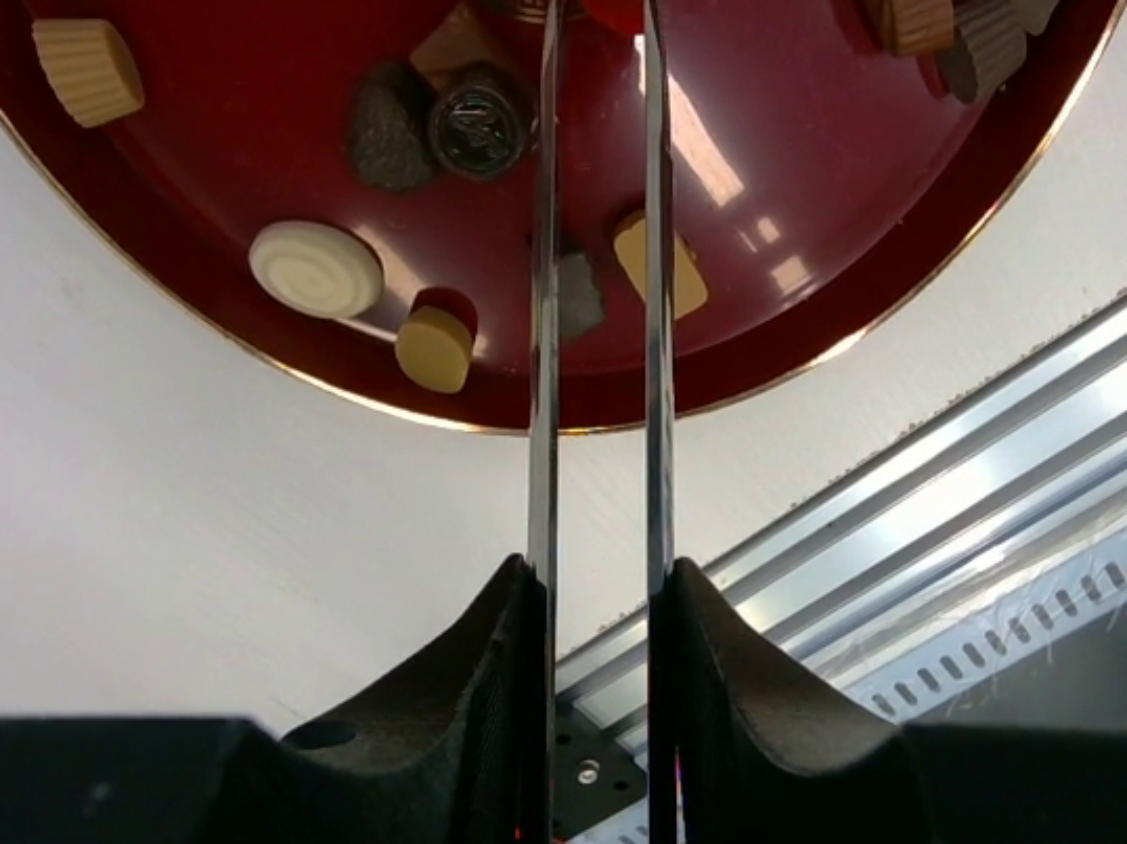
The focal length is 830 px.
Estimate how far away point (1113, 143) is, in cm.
25.1
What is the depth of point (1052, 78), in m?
0.22
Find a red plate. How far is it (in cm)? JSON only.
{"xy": [836, 176], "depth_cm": 24.8}
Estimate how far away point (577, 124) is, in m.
0.24
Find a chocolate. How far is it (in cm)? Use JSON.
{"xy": [985, 55], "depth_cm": 21.8}
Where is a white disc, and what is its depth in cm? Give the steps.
Position in the image: (315, 269)
Edge pixels: (252, 270), (380, 270)
Apparent size = 380 - 252 = 128 px
Actual size ~ 3.6 cm
Depth = focal length * actual size / apparent size = 830 * 3.6 / 128 = 23.3 cm
